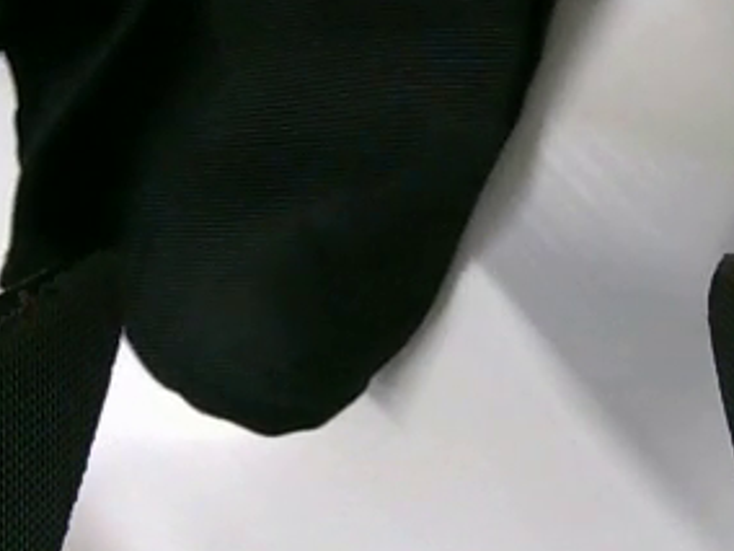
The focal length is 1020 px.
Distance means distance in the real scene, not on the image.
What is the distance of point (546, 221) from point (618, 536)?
0.064 metres

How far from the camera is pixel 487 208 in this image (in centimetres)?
17.5

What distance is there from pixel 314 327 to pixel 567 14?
0.282 feet

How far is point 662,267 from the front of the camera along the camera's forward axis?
0.501ft

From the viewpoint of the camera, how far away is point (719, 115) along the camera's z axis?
0.436ft

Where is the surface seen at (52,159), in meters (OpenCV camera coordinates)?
(-0.063, -0.024, 0.210)

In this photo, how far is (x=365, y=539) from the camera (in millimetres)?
261

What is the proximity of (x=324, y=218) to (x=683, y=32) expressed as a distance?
0.078 metres

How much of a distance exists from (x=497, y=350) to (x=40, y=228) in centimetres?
10.3

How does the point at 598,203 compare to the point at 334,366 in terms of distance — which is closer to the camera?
the point at 598,203

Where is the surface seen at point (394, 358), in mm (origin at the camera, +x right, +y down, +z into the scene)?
(6, 17, 216)

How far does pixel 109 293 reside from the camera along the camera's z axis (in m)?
0.151

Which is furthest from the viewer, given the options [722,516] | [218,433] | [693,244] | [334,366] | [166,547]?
[166,547]

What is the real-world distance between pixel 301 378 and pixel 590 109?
0.089 meters

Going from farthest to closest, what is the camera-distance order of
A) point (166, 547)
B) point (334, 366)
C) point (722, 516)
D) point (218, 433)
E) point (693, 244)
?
point (166, 547)
point (218, 433)
point (334, 366)
point (722, 516)
point (693, 244)

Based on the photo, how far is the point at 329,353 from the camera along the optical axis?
0.206 m

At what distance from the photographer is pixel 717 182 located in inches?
5.44

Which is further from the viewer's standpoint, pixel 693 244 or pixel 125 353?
pixel 125 353

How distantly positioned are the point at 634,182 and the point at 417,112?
0.036 metres

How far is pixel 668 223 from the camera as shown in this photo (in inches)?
5.82

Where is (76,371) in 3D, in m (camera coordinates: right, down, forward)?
(-0.037, 0.012, 0.138)

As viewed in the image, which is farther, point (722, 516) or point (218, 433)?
point (218, 433)

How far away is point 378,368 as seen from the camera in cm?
21.4
